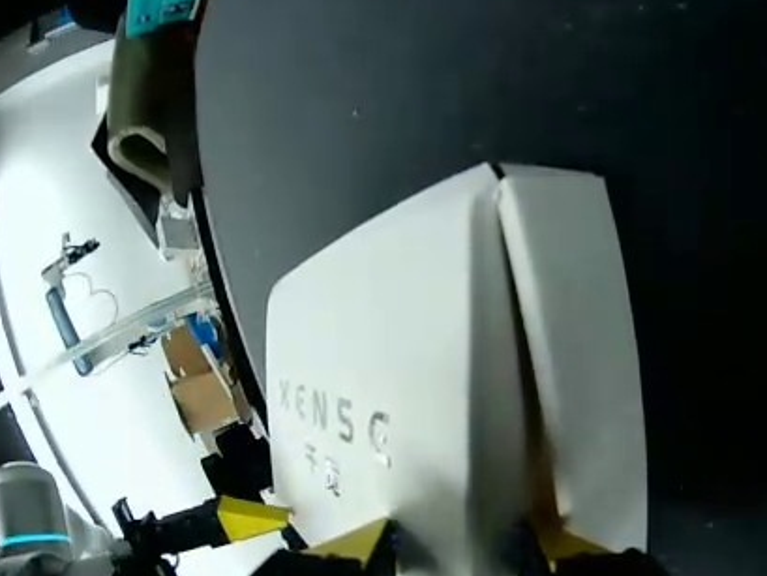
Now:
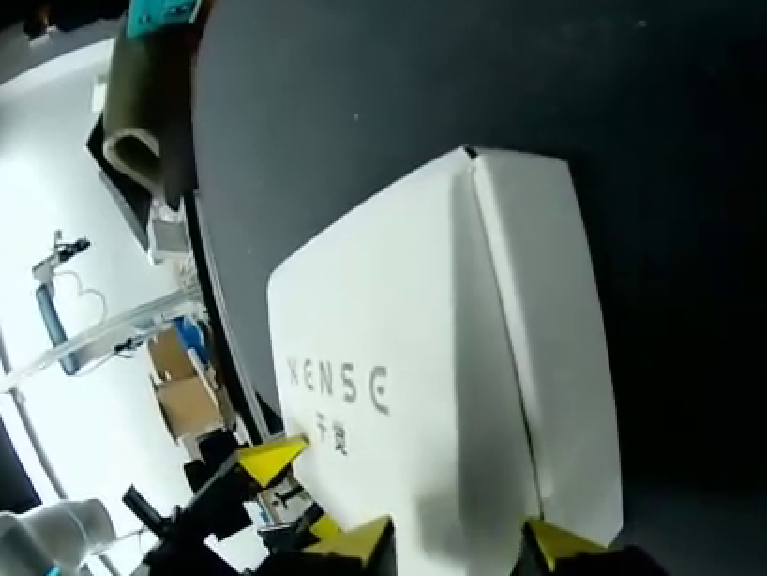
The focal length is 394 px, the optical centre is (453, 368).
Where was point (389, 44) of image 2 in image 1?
[392, 36]
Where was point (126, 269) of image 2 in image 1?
[137, 267]
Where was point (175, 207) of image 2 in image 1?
[183, 204]
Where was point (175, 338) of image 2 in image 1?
[188, 334]
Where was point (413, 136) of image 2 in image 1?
[423, 134]
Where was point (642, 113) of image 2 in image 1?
[675, 114]
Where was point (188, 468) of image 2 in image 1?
[205, 461]
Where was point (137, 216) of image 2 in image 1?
[146, 214]
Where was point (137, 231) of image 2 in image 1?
[147, 229]
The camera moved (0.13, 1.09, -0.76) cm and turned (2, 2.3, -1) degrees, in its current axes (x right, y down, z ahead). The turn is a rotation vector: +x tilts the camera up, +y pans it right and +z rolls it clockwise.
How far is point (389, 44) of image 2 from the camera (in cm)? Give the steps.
Match in image 1: (392, 36)
Lens distortion: too large to triangulate
Depth by eye: about 13.8 cm
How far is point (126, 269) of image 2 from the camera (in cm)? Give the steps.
Match in image 1: (137, 267)
Lens distortion: too large to triangulate
Depth by eye: about 207.7 cm
